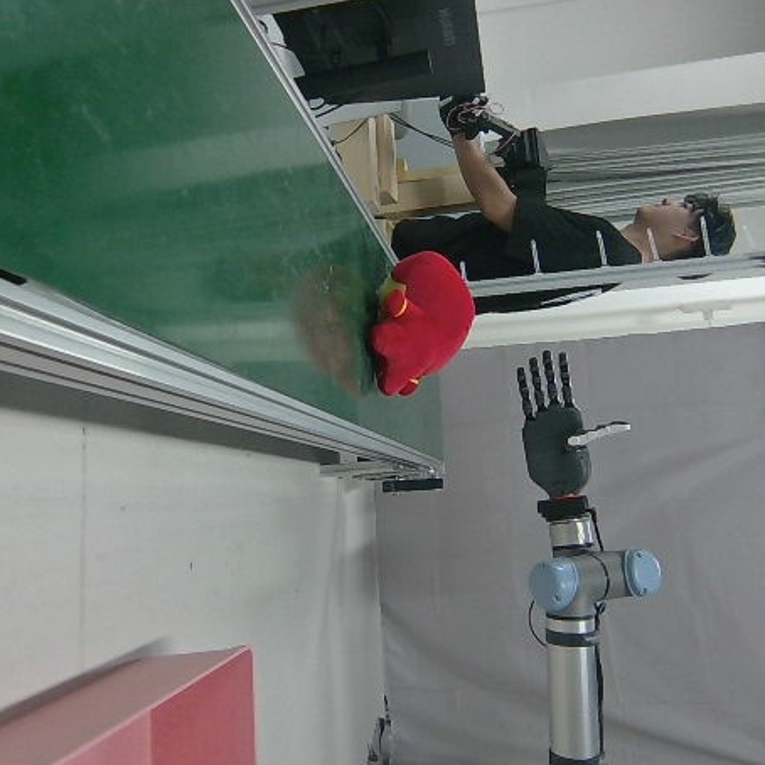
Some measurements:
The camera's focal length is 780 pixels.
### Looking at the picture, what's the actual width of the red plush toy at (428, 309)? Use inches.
4.1

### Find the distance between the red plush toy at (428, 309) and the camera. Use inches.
35.3

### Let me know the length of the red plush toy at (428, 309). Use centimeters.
17.8

